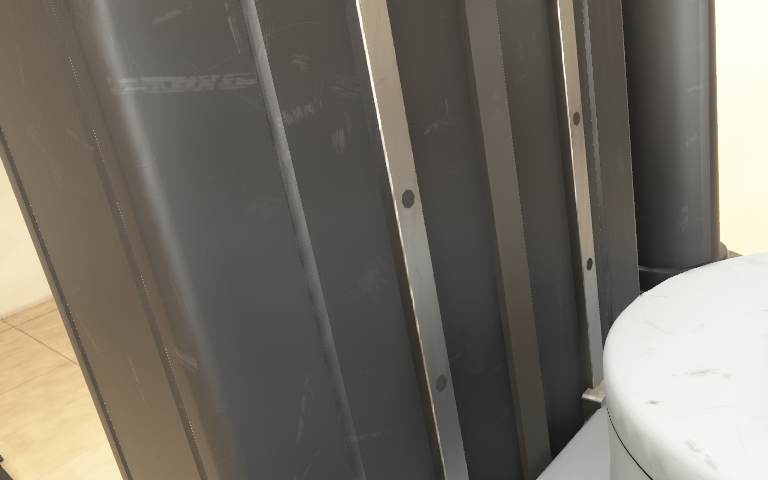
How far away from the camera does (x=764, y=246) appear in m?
1.938

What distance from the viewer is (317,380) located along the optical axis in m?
0.170

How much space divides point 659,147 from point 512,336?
0.487ft

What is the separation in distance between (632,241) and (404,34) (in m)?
0.175

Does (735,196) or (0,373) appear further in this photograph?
(0,373)

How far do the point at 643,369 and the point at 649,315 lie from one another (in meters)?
0.029

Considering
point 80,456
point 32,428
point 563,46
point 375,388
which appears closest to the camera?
point 375,388

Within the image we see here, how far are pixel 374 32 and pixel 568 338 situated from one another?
159 mm

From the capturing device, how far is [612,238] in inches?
11.34

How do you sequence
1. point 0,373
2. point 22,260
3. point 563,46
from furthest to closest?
point 22,260 → point 0,373 → point 563,46

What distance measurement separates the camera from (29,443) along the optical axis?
8.369 feet

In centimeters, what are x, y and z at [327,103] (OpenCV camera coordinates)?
(-1.4, -3.4, 16.3)

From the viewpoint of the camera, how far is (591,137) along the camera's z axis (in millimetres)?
265

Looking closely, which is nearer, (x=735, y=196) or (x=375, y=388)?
(x=375, y=388)

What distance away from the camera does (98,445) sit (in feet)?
8.015

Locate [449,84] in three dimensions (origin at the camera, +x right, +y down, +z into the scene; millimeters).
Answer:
(20, -47, 197)

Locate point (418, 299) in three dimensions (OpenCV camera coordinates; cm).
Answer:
(1.0, 1.7, 18.9)

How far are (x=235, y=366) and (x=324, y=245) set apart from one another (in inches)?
1.48

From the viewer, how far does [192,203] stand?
0.139m

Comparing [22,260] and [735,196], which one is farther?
[22,260]

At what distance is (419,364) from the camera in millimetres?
195

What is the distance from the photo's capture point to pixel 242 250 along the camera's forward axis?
0.149 metres

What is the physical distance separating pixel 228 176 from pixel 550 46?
0.472 ft
